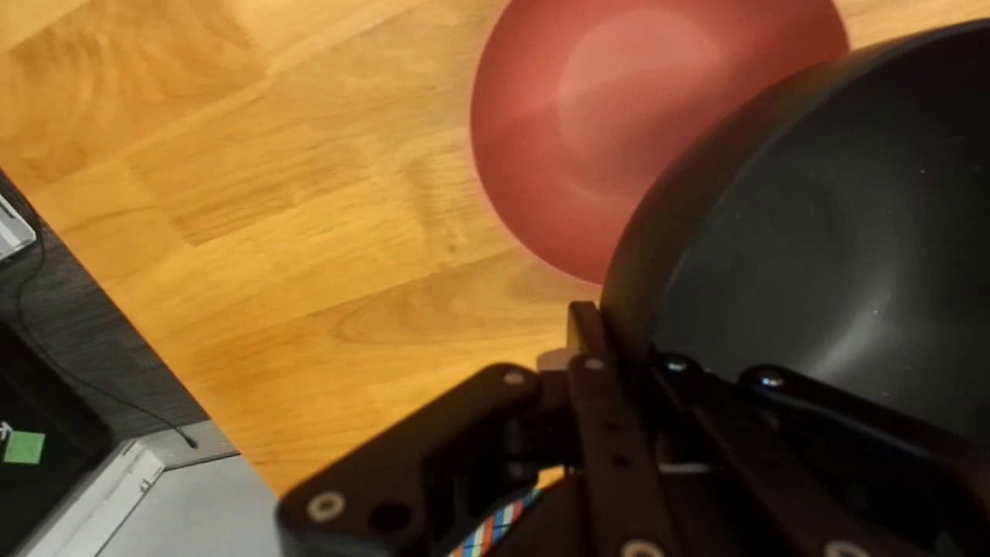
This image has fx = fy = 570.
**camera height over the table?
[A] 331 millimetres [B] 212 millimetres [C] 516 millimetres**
[A]

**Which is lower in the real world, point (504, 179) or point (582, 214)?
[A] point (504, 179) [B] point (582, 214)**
[B]

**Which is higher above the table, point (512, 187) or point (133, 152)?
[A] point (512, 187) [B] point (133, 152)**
[A]

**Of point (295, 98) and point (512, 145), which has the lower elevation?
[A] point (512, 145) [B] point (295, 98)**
[B]

